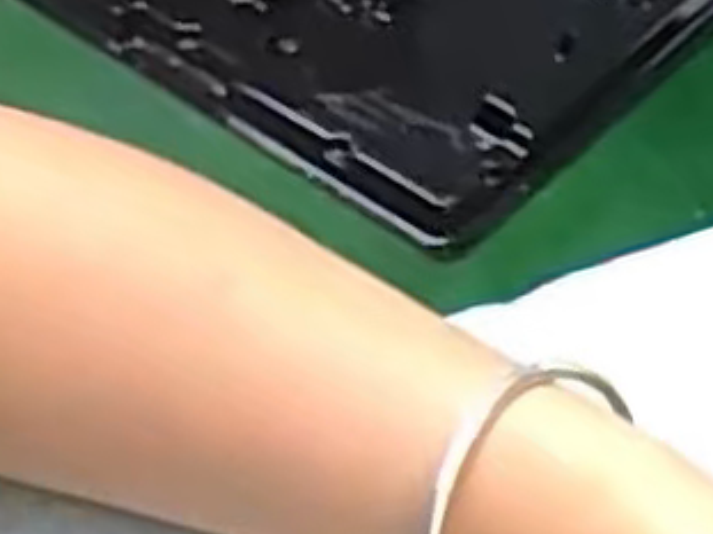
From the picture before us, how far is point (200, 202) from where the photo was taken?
352mm

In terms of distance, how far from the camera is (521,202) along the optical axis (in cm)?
45.5

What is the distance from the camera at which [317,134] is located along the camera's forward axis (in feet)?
1.490

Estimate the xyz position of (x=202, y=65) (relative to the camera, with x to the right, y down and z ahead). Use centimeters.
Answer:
(-4.6, -6.1, 48.6)

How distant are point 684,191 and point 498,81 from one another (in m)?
0.072

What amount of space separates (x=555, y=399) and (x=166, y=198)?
0.094m

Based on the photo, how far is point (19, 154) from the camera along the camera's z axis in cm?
34.7

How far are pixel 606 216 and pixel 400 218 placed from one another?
0.060 metres

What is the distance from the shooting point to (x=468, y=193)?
1.493 feet

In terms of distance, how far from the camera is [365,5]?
0.515 metres

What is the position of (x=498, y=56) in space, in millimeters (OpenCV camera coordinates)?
(45, -67, 502)

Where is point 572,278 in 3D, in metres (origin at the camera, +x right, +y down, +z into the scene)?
(0.059, 0.003, 0.433)

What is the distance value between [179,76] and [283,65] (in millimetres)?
32

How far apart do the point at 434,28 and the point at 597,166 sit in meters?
0.093

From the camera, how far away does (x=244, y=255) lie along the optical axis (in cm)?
34.5

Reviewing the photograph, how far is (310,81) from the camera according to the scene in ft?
1.596

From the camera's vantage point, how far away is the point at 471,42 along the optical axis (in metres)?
0.517
